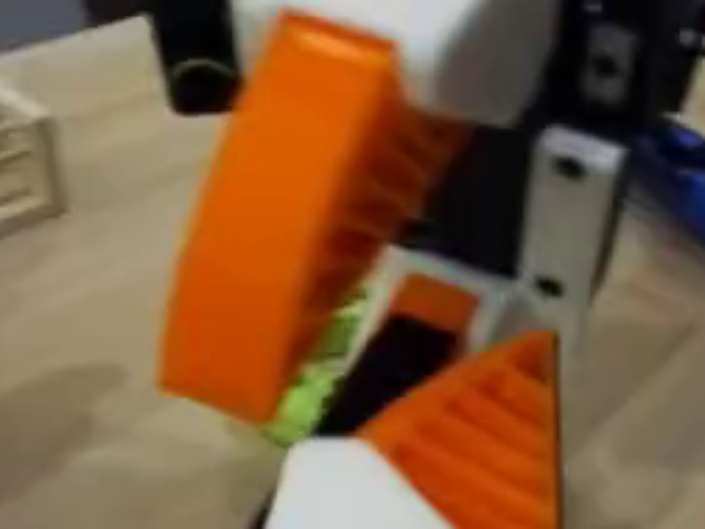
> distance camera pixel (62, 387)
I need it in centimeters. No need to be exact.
Approx. 43 cm.
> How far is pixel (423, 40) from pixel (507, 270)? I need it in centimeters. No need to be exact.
Approx. 12 cm.
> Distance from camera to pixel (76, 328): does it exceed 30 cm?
Yes.
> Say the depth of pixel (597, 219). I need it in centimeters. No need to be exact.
Approx. 23 cm.
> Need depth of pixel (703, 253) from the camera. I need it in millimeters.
Approx. 511 mm.
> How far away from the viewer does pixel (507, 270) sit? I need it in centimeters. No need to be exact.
Approx. 26 cm.
